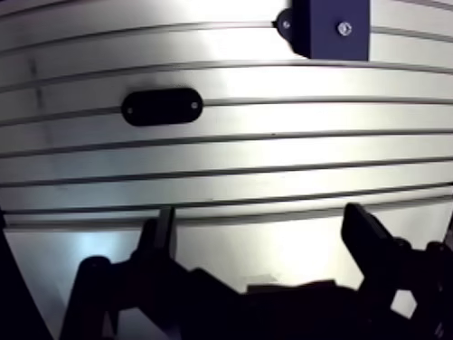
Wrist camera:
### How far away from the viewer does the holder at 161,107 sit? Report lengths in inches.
16.7 inches

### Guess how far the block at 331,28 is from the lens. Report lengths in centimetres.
33.4 centimetres

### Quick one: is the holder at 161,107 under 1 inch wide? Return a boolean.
false

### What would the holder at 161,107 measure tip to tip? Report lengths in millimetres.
105 millimetres

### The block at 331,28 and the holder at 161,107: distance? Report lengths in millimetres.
224 millimetres

